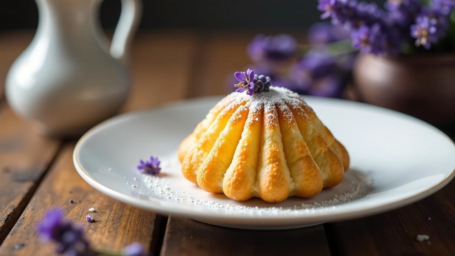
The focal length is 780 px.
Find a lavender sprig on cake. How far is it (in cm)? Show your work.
Pixel: (251, 82)
Opposite edges: (235, 77), (271, 84)
Size in the image = sqrt((271 - 235)^2 + (84 - 77)^2) = 37 px
Real size: about 1.9 cm
Distance = focal length * real size / size in the image = 780 * 1.9 / 37 = 40.1 cm
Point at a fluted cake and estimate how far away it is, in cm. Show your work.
Pixel: (263, 148)
Opposite edges: (180, 147), (346, 150)
Size in the image = sqrt((346 - 180)^2 + (150 - 147)^2) = 166 px
Real size: about 8.6 cm
Distance = focal length * real size / size in the image = 780 * 8.6 / 166 = 40.4 cm
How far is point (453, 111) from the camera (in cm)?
51.8
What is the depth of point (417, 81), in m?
0.52
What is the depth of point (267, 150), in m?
0.39
